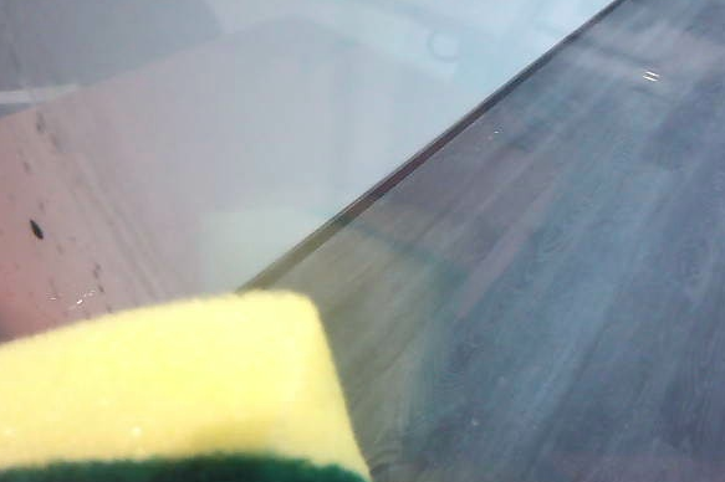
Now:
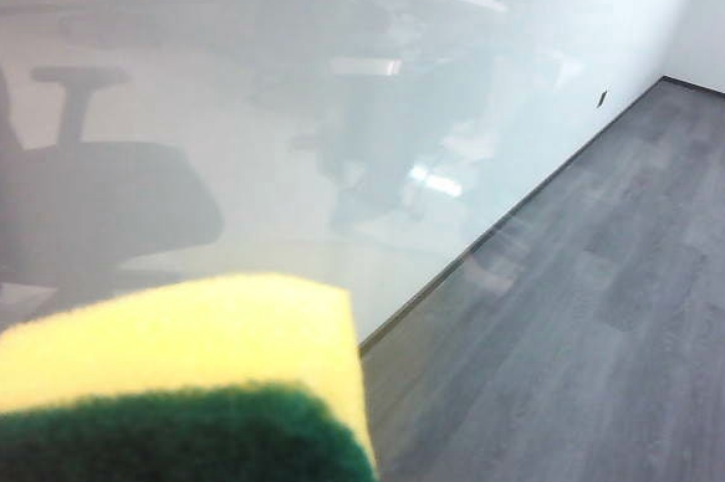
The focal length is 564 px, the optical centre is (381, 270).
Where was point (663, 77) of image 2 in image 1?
out of view
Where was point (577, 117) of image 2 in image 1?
out of view
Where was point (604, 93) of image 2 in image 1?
out of view
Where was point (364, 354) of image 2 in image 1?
[386, 192]
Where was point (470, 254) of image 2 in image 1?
[506, 93]
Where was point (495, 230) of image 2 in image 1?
[535, 69]
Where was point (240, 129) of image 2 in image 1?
out of view
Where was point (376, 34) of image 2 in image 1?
out of view
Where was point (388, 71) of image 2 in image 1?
out of view
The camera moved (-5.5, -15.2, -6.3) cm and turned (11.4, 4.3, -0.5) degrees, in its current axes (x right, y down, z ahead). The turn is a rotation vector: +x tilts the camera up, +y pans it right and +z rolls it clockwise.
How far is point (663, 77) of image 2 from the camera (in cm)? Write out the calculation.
In image 1: out of view, so can't triangulate
Depth by eye ≈ 521.3 cm
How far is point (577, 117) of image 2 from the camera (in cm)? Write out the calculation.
In image 1: out of view, so can't triangulate
Depth by eye ≈ 279.1 cm
